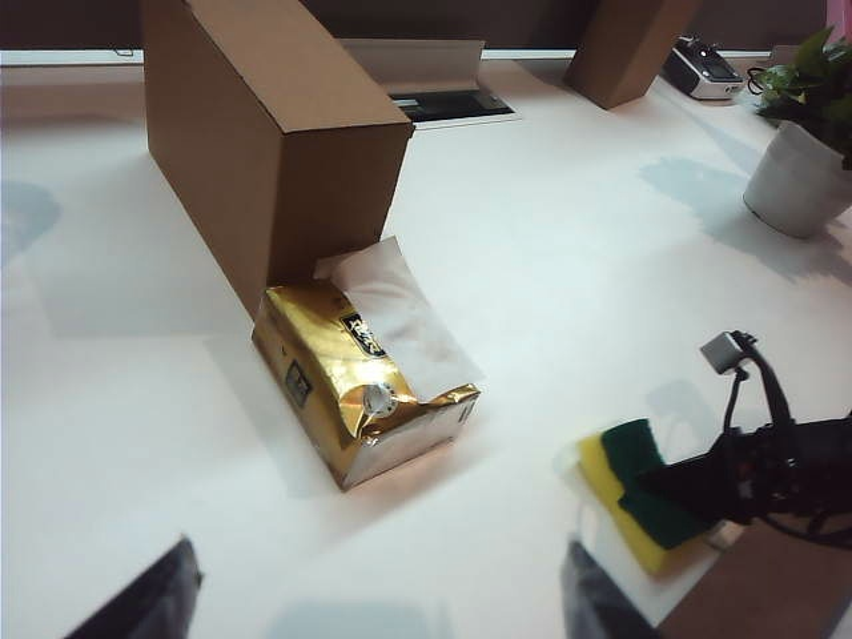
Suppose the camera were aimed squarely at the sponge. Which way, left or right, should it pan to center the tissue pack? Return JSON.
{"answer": "left"}

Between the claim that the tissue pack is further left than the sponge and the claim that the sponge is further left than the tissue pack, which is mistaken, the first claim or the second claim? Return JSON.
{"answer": "the second claim"}

